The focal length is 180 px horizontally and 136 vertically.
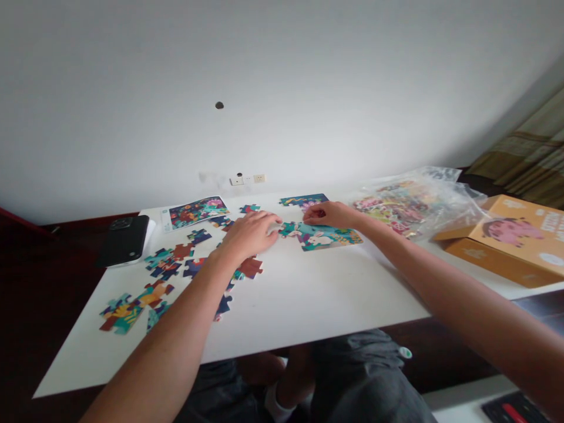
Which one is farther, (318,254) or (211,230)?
(211,230)

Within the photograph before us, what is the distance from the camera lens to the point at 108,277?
0.338 m

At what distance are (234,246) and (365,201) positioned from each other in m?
0.355

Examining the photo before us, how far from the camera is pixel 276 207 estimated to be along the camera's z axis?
5.074 ft

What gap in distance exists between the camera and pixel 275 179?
141.2cm

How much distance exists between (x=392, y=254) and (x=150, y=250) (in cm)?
48.9

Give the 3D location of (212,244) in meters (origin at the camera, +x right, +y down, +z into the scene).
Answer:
(-0.160, 0.100, 0.405)

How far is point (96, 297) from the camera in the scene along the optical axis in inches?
12.08

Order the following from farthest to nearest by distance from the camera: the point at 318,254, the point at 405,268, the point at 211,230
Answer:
1. the point at 211,230
2. the point at 318,254
3. the point at 405,268

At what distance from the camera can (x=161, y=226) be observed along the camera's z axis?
45.8cm

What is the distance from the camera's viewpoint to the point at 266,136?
1232 millimetres

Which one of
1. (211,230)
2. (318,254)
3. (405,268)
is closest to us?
(405,268)

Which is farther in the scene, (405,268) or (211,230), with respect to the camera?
(211,230)

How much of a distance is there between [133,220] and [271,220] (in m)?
0.346

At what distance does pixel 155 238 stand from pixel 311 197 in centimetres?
43.6

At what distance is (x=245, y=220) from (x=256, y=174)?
3.608 ft

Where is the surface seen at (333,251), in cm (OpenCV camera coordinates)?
(10.4, 10.8, 38.7)

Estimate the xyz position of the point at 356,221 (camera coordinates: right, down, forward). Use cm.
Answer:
(14.0, 2.6, 35.9)

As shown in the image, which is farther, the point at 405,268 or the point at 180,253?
the point at 180,253

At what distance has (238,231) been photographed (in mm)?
332

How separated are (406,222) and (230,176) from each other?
1216mm

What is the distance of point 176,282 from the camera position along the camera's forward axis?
0.331 meters

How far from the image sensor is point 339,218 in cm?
38.3
